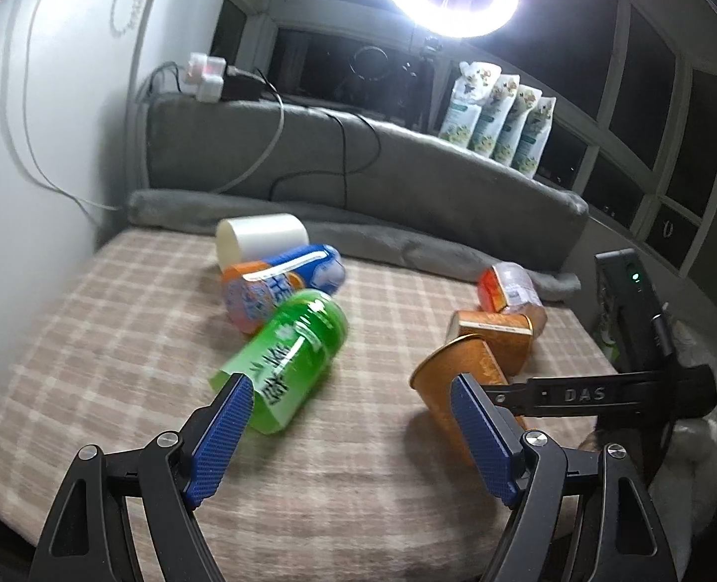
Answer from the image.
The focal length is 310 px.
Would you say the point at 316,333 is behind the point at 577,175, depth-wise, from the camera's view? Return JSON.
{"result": false}
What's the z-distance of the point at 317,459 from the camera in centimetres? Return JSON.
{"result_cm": 19.8}
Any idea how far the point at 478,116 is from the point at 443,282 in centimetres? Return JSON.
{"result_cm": 37.7}
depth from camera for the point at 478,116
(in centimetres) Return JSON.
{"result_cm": 53.6}
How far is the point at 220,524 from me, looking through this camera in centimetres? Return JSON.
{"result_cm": 13.6}
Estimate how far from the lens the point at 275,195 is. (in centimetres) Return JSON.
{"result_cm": 45.1}
